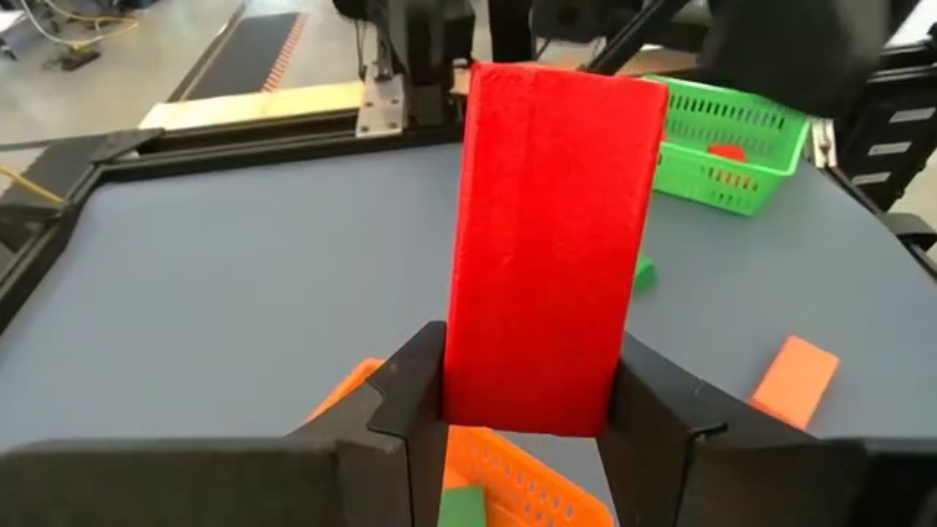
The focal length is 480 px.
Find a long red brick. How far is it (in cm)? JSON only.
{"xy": [554, 220], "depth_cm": 7.7}
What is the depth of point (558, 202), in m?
0.077
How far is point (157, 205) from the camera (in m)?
0.479
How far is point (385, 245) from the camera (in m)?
0.415
